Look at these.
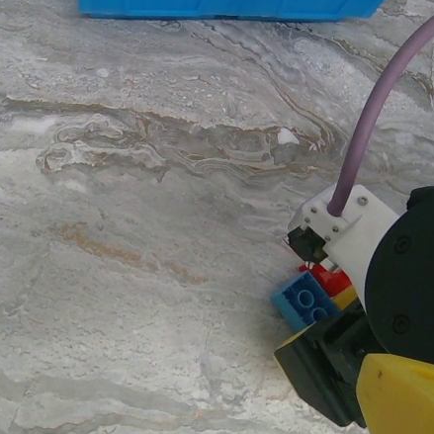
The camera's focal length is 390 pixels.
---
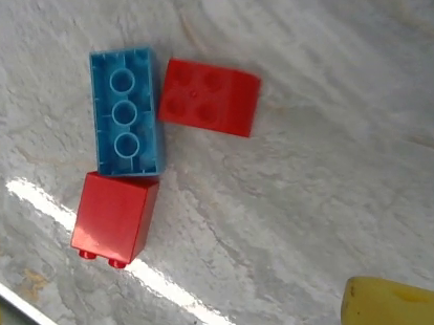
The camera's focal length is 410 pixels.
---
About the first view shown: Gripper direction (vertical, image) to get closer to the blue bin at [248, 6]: up.
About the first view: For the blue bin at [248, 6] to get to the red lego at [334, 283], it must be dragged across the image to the right.
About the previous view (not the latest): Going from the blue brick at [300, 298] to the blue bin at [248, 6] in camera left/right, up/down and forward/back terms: 24 mm left, 265 mm up and 69 mm forward.
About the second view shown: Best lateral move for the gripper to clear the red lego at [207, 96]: left.
